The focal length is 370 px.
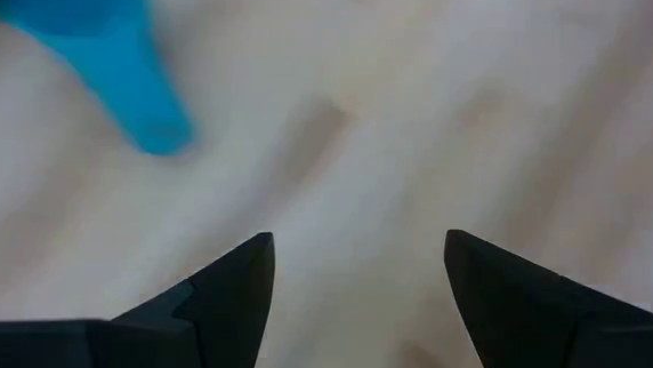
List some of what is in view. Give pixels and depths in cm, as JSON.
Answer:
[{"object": "light blue handle", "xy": [128, 82], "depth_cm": 18.9}]

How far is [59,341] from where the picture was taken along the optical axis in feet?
0.116

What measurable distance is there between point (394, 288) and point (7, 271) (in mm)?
212

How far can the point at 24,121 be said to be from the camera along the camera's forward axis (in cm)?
21.4

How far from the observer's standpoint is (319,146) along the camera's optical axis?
0.719 feet

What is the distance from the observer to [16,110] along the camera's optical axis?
0.215 meters

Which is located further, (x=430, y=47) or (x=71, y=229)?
(x=430, y=47)

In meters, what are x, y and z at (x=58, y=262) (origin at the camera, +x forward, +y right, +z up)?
(0.201, -0.147, -0.043)

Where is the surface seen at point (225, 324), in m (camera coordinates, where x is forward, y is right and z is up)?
(0.068, -0.019, -0.026)

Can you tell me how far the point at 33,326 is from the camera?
0.117 ft

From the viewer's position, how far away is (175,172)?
0.212 m

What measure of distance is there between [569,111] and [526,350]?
0.693 feet

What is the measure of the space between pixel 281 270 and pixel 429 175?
102 millimetres

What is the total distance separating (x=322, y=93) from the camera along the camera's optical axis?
8.87 inches

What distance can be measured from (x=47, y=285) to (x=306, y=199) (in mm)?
148

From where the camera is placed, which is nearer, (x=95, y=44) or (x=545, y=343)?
(x=545, y=343)

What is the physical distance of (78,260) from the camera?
20.1cm

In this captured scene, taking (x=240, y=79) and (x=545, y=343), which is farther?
(x=240, y=79)
